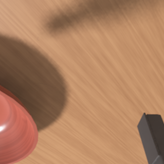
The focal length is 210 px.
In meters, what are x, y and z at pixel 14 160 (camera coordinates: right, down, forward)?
(-0.067, 0.078, 0.204)

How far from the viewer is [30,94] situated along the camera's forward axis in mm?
189

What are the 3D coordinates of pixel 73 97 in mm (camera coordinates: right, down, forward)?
(-8, 15, 196)

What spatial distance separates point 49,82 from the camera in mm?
181

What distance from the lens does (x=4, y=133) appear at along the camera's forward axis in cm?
21.0

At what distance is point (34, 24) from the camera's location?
0.14 meters

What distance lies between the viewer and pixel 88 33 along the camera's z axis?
0.15 m

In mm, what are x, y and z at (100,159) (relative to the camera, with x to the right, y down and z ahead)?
(23, 98, 274)

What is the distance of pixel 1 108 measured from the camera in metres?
0.19

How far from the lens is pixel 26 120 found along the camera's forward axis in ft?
0.60

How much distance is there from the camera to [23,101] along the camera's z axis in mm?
195

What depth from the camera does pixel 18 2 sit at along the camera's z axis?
134 millimetres
